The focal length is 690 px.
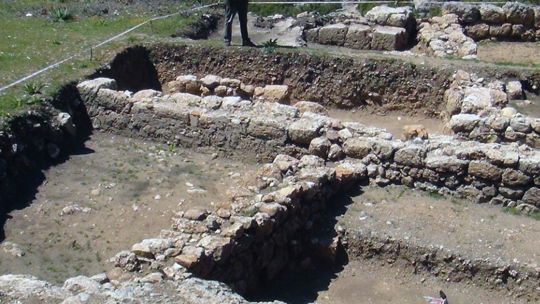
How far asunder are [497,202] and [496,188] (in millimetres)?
225

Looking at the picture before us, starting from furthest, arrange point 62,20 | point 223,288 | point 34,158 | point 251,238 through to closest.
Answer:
point 62,20 > point 34,158 > point 251,238 > point 223,288

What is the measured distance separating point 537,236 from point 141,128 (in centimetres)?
713

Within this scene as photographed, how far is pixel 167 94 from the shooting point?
522 inches

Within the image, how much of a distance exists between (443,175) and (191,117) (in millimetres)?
4523

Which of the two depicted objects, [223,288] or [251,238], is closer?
[223,288]

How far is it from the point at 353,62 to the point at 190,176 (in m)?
5.65

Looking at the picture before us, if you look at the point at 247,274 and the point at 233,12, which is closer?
the point at 247,274

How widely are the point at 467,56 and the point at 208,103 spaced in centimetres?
716

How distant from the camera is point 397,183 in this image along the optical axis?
37.1ft

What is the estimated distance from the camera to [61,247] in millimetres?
9528

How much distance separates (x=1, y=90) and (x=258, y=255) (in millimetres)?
6066

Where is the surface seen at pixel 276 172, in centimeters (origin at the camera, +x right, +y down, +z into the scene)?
(10, 33, 1086)

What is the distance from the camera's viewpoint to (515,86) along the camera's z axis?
1462 centimetres

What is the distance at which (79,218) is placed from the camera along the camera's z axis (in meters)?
10.3

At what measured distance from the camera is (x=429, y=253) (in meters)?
9.70

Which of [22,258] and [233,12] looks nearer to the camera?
[22,258]

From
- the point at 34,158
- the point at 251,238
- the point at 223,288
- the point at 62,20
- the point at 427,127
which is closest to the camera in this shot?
the point at 223,288

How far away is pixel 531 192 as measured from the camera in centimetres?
1056

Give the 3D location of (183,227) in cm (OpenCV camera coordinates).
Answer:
(-116, 101, 913)

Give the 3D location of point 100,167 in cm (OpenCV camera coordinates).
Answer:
(-297, 27, 1195)

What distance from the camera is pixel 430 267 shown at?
31.8 feet

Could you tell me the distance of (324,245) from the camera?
1023 cm
